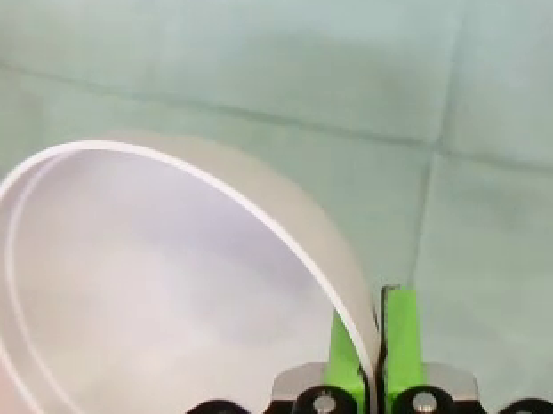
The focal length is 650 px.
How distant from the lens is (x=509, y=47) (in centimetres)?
18.4

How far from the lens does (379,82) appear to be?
8.04 inches

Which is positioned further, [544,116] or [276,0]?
[276,0]

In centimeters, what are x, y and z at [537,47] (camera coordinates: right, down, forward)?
(7.9, -4.8, 18.1)

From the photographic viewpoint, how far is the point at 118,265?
0.180 m

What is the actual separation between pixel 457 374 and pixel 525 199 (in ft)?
0.324

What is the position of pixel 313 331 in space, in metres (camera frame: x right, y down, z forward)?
(0.009, 0.033, 0.171)

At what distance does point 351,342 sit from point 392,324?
0.038 feet

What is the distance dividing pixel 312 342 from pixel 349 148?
74 millimetres

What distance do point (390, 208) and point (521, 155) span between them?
1.97 inches

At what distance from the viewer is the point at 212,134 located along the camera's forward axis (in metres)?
0.240

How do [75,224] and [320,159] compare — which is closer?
[75,224]

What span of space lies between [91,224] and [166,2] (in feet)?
0.311

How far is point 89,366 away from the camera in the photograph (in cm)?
18.7

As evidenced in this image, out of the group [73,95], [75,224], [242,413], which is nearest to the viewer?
[242,413]

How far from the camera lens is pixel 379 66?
0.202 m

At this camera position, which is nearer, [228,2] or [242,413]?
[242,413]

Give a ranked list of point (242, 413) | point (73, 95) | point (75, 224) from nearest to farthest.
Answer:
point (242, 413), point (75, 224), point (73, 95)

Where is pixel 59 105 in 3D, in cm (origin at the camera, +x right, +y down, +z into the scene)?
(-9.4, -4.2, 26.7)

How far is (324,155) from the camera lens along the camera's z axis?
0.223 metres

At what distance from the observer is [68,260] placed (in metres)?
0.177

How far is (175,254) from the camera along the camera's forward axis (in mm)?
177

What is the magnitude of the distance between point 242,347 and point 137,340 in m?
0.032
